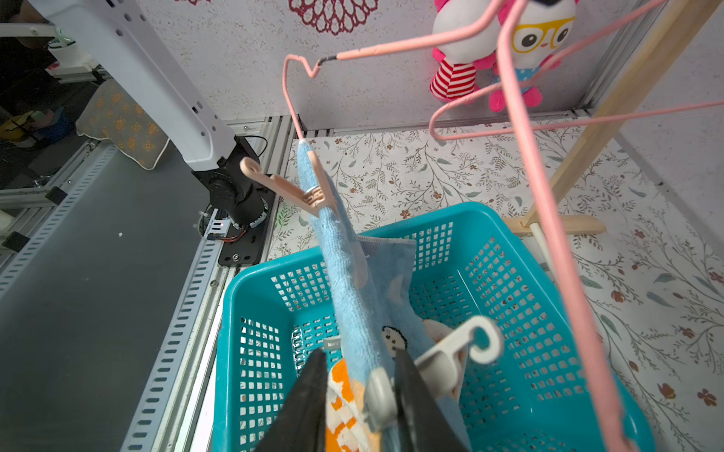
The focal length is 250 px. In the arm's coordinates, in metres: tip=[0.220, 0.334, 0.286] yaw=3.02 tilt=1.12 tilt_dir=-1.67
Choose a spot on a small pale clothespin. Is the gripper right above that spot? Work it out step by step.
Small pale clothespin: at (318, 198)
Going straight down, the gripper lands at: (361, 370)
Gap right in the image ~ -0.029 m
Gap up in the image ~ 0.094 m
Image right, in the arm's axes = (cos(yaw), sin(yaw)) = (cos(3.02), sin(3.02)) = (-0.993, 0.121)
Image up, in the arm's axes = (-sin(yaw), cos(yaw)) = (-0.121, -0.993)
Move = gap right * image right + gap up * image up = -0.029 * (-0.993, 0.121) + 0.094 * (-0.121, -0.993) = (0.017, -0.097) m
Target = tip + move = (0.220, 0.334) + (0.017, -0.097) = (0.237, 0.237) m
Length of the move = sqrt(0.017**2 + (-0.097)**2) = 0.098 m
Lined up (within 0.02 m)? 0.098 >= 0.02, so no
